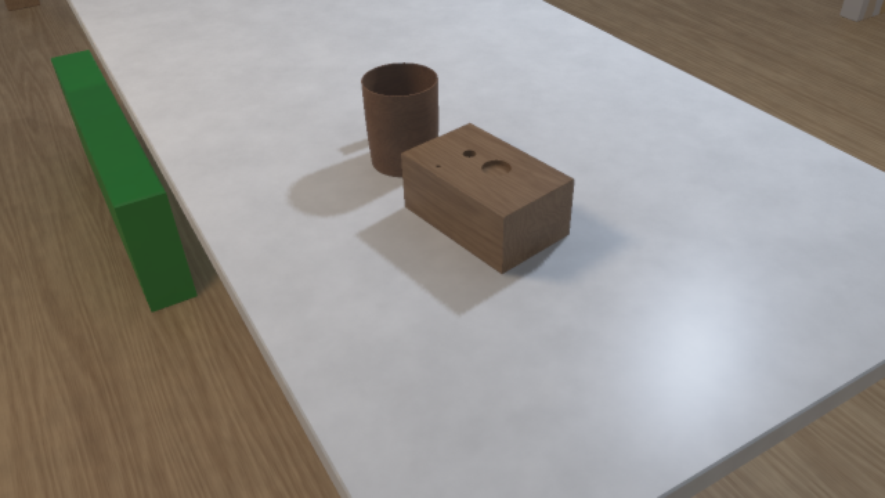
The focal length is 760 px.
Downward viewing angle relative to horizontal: 38 deg
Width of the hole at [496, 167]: 0.031 m
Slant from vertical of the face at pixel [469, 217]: 0 deg
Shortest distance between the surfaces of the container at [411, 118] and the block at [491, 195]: 0.036 m
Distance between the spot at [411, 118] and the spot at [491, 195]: 0.166 m
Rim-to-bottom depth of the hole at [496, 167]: 0.006 m
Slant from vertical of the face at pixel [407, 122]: 1 deg
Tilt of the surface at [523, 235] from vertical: 0 deg
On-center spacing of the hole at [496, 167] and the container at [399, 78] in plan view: 0.170 m
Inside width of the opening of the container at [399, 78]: 0.085 m
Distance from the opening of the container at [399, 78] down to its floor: 0.102 m
